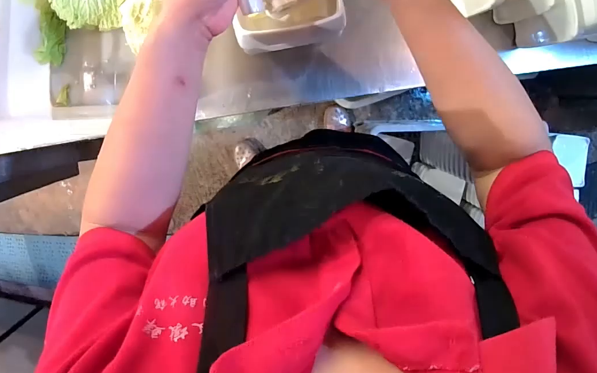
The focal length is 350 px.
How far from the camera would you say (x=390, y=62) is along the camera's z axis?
47.0 centimetres

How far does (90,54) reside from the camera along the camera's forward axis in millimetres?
446

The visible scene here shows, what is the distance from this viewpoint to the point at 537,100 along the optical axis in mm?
1146

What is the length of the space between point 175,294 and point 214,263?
33 mm

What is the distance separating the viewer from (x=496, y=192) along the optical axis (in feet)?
0.883

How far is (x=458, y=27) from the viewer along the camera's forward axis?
24.4 centimetres

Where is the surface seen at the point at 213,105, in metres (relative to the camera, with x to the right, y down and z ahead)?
(-0.119, -0.114, 0.477)

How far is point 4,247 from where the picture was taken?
1379 millimetres

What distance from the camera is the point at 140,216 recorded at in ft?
0.930

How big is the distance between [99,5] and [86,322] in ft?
1.273

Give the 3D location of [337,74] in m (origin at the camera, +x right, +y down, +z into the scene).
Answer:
(0.056, -0.151, 0.469)

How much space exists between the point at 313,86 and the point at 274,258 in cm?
31.1

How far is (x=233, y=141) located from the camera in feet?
4.178

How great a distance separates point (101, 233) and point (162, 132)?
0.100 m

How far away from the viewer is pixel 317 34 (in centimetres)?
36.4

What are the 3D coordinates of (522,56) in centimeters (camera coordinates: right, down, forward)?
(38.2, -19.2, 47.3)
